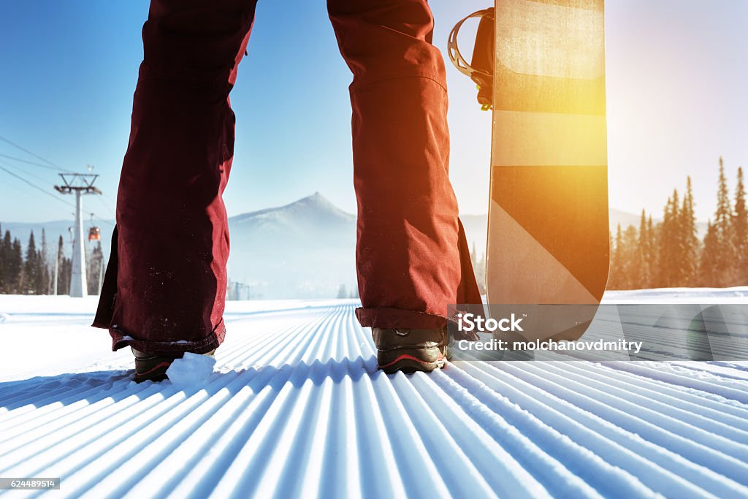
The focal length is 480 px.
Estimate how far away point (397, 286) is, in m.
0.860
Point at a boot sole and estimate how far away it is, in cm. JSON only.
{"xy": [411, 364], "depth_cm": 86.3}
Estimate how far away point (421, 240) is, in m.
0.879
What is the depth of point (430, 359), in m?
0.871
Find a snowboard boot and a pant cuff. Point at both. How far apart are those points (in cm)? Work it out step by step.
Snowboard boot: at (155, 364), depth ≈ 86.9 cm
Pant cuff: at (169, 345), depth ≈ 86.8 cm
Difference in the image plane ≈ 4.3 cm
Depth difference = 86.9 − 86.8 = 0.1 cm
Distance = √(difference in the image plane² + depth difference²) = √(4.3² + 0.1²) = 4.3 cm
